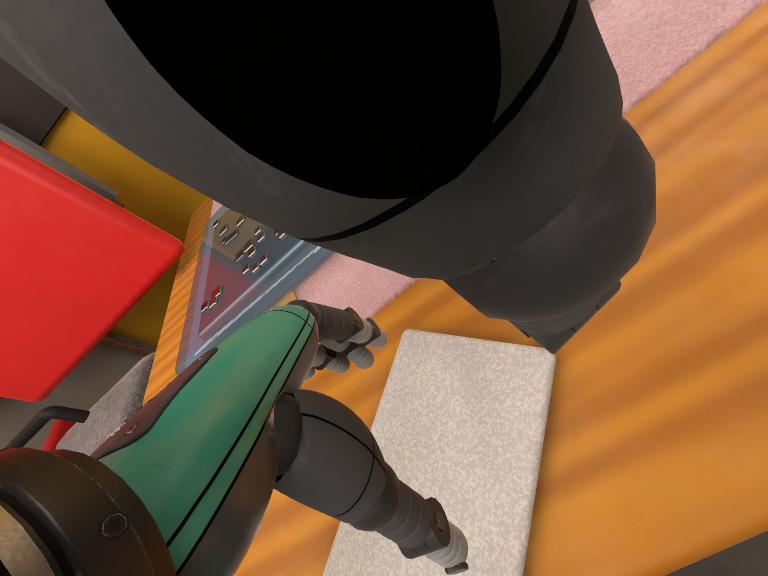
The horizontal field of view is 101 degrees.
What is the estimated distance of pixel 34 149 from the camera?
1.110 metres

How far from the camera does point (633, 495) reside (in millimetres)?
166

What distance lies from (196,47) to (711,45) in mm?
407

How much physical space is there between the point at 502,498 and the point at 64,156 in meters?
1.802

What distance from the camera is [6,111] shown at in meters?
1.093

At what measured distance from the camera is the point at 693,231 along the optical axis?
20.7 centimetres

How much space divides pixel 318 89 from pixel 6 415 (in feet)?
6.543

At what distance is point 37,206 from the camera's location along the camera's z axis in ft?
2.198

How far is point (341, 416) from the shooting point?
0.322ft

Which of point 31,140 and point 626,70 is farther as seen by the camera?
point 31,140

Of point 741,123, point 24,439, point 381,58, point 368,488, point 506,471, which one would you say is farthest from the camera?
point 24,439

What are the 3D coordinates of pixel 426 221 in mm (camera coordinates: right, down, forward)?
(3, -4, 21)

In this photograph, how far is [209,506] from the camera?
0.206 feet

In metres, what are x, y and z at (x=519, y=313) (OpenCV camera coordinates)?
(0.013, 0.002, 0.029)

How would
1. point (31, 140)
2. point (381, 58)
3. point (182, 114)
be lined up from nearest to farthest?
point (182, 114) < point (381, 58) < point (31, 140)

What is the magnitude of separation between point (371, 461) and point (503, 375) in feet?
0.489

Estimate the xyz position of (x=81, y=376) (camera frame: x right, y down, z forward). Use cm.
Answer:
(-147.0, 43.0, 154.4)

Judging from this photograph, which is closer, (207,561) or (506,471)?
(207,561)

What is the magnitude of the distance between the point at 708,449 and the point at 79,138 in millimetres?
1824

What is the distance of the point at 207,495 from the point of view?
6.3cm

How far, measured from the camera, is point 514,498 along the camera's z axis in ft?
0.608

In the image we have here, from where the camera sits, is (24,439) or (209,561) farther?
(24,439)

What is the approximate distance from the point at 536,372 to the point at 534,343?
28mm
